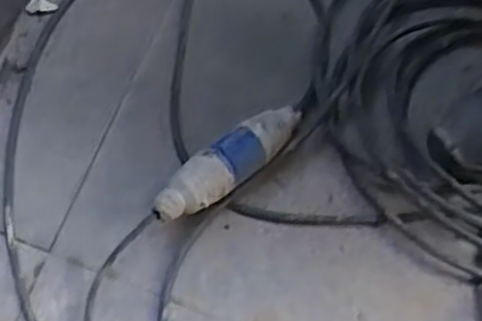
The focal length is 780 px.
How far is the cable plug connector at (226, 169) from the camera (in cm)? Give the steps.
Opposite edges: (158, 216), (297, 110)
True span ~ 17.2 cm
Apparent span = sqrt((297 - 158)**2 + (216 - 110)**2) = 175 px
Depth = focal length * true span / apparent span = 780 * 17.2 / 175 = 76.7 cm
